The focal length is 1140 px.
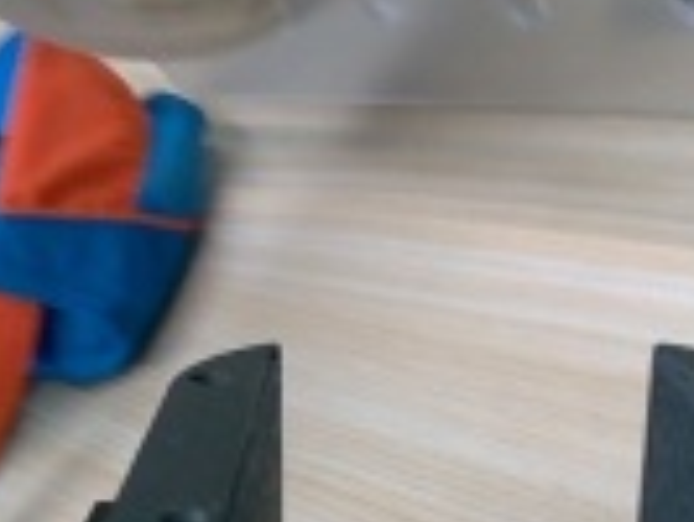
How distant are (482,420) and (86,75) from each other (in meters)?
0.148

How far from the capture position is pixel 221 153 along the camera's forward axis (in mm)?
323

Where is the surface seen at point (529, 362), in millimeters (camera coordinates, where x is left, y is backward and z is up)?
(-35, -215, -20)

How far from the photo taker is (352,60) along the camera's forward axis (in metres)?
0.284

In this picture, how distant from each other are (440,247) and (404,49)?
0.161 ft

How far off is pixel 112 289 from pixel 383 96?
8.4 centimetres

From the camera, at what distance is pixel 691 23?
0.683 ft

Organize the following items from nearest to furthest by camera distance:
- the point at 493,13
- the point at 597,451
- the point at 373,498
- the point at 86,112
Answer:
the point at 597,451
the point at 373,498
the point at 493,13
the point at 86,112

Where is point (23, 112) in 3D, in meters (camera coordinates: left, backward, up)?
(0.079, -0.283, 0.036)

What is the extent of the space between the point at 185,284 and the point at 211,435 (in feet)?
0.693

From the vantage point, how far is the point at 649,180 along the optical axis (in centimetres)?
22.9

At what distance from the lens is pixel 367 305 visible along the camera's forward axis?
251 millimetres

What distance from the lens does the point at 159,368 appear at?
0.909ft

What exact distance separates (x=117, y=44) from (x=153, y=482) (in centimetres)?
20.9

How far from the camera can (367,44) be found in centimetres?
27.4

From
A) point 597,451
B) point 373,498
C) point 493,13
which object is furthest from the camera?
point 493,13

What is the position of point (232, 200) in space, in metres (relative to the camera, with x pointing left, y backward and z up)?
(0.030, -0.307, 0.015)

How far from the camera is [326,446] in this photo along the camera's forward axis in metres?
0.230

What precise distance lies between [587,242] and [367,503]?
0.222 feet

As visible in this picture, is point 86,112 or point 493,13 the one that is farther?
point 86,112

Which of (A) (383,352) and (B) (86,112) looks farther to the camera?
(B) (86,112)

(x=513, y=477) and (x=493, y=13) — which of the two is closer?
(x=513, y=477)

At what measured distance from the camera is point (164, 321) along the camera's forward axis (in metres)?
0.288
